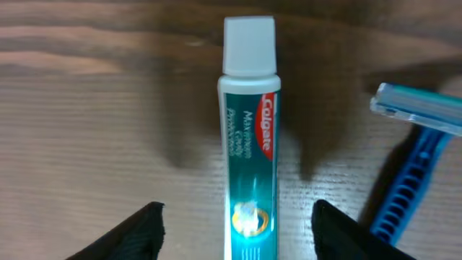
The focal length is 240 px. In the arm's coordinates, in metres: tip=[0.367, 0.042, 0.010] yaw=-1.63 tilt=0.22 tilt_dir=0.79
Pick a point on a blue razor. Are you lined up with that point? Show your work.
Blue razor: pixel (430, 109)
Where the gripper would land: (230, 212)
Error right in the image ≈ 0.066 m
Error up in the image ≈ 0.045 m
Image right, in the arm's axes = (cos(yaw), sin(yaw)) = (cos(-1.63), sin(-1.63)) = (-0.059, -0.998)
Image up, in the arm's axes = (-sin(yaw), cos(yaw)) = (0.998, -0.059)
Move = error right × image right + error up × image up = 0.066 × (-0.059, -0.998) + 0.045 × (0.998, -0.059) = (0.041, -0.069) m
New position = tip + move = (0.367, 0.042) + (0.041, -0.069) = (0.408, -0.027) m
Length of the move = √(0.041² + (-0.069)²) = 0.080 m
Lined up (within 0.02 m)? 0.080 ≥ 0.02, so no
